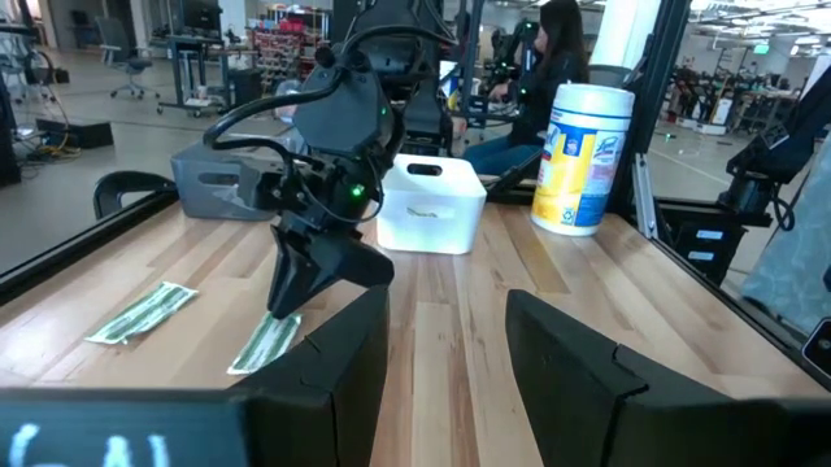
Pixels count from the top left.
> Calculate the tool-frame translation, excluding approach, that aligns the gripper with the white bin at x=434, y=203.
0.8cm right and 8.0cm down
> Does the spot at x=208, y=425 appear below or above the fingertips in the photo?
below
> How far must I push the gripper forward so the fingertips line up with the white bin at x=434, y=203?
40.0cm
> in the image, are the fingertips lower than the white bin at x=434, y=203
yes
